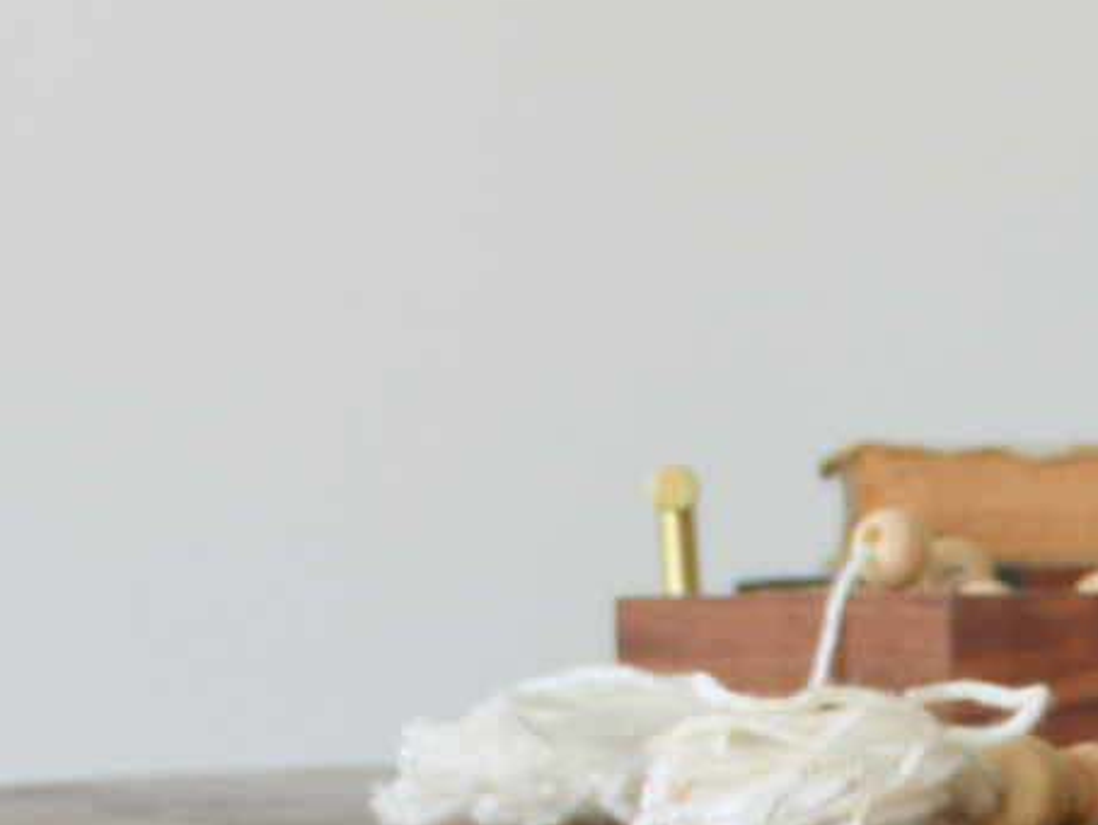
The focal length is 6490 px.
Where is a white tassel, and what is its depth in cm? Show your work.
Location: (712, 765)
Opposite edges: (395, 765), (997, 765)
Size in the image = 997 − 395 = 602 px
Real size ≈ 12.1 cm
Distance = focal length × real size ÷ size in the image = 6490 × 12.1 ÷ 602 = 130.4 cm
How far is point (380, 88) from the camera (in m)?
2.15
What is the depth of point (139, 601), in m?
2.14
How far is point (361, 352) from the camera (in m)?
2.16
